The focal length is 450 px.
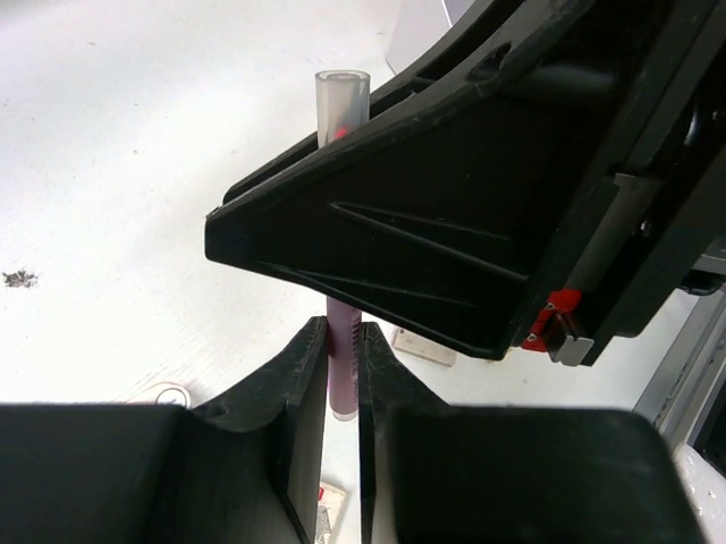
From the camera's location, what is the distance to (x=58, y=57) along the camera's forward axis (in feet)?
1.35

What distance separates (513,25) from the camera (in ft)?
0.27

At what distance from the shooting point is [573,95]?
7.5cm

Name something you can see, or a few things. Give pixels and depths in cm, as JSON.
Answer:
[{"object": "pink pen", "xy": [343, 367], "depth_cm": 14.7}, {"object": "labelled block", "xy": [330, 503], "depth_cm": 31.3}]

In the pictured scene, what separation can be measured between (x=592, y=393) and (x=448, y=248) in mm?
377

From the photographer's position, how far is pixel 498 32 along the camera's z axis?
85mm

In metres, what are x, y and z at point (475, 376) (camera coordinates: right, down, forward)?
(0.101, 0.085, 0.383)

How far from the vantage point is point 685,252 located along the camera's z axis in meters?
0.08

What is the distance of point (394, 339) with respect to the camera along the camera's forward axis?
0.38 m

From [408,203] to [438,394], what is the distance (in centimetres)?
30.0

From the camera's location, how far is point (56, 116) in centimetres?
38.9

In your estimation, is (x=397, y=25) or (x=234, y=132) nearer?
(x=234, y=132)

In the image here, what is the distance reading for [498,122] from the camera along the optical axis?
0.09 m

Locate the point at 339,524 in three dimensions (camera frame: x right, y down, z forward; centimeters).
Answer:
(-1.4, 18.0, 32.2)

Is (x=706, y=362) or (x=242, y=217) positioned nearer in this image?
(x=242, y=217)

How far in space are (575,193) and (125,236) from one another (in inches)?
14.44

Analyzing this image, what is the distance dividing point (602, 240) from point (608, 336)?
2.2 cm

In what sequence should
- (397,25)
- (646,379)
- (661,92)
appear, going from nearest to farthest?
(661,92)
(646,379)
(397,25)
